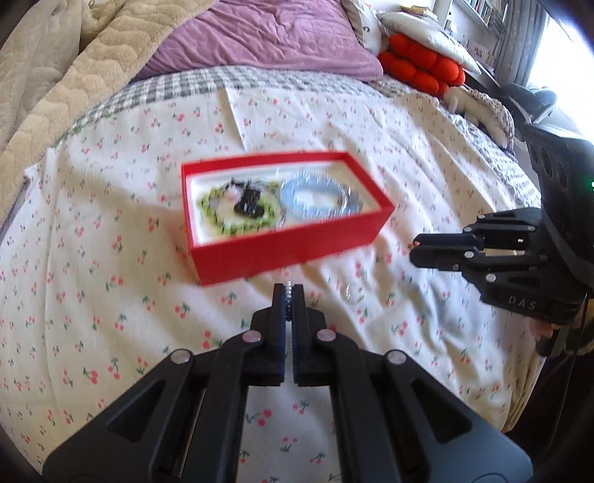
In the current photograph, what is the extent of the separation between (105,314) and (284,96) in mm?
395

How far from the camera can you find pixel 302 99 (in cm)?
35.8

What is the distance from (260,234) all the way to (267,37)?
1.985 ft

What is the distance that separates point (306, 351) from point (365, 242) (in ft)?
0.563

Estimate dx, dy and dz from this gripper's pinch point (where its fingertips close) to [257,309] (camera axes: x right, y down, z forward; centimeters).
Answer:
(-2.3, 2.4, 4.2)

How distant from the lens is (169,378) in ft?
0.173

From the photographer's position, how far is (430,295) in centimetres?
20.0

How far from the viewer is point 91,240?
16.9 cm

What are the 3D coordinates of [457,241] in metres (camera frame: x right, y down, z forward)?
(0.128, 0.006, 0.137)

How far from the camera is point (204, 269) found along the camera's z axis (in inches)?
6.05

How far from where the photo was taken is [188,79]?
0.331 metres

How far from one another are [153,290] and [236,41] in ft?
1.942

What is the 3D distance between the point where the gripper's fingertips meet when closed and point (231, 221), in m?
0.075

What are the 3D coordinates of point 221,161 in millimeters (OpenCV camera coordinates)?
(-59, -65, 191)

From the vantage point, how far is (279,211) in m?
0.189

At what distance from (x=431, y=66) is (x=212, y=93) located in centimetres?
86.0

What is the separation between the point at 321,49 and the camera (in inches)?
19.96

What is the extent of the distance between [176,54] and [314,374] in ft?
2.008

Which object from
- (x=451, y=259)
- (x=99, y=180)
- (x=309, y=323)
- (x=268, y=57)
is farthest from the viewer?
(x=268, y=57)

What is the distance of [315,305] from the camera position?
0.179 meters

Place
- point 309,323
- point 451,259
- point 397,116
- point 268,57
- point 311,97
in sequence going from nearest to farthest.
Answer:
point 309,323, point 451,259, point 311,97, point 397,116, point 268,57

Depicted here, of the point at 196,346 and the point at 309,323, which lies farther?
the point at 196,346

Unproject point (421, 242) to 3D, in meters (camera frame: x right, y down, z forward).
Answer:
(0.105, 0.007, 0.156)

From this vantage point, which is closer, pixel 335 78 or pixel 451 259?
pixel 451 259

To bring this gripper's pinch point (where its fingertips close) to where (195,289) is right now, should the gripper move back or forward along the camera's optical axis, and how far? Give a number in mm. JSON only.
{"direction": "forward", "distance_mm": 37}

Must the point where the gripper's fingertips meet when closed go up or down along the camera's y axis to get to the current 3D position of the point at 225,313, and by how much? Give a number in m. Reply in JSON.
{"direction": "down", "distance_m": 0.026}
